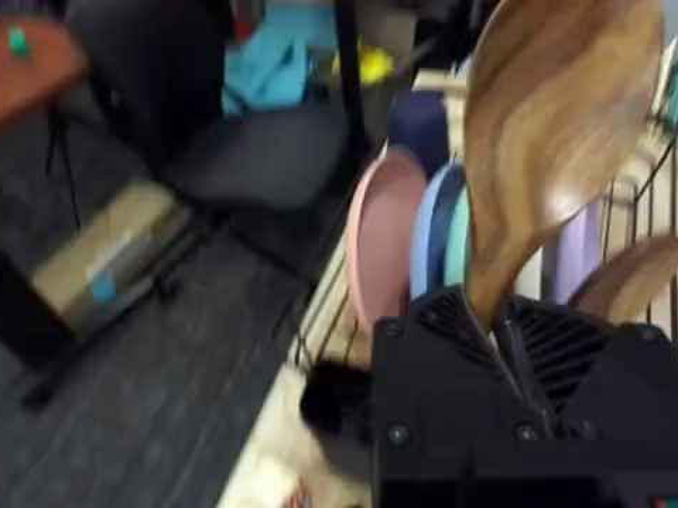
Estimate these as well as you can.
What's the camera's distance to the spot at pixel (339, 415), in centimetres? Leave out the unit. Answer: 38.6
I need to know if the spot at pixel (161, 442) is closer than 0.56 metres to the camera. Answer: no
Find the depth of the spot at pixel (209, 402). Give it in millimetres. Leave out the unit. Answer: 1424
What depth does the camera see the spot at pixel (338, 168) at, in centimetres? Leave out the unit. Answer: 142.4
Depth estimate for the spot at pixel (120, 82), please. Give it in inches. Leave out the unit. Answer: 45.5
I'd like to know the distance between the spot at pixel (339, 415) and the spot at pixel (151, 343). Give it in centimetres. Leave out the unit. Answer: 133.4
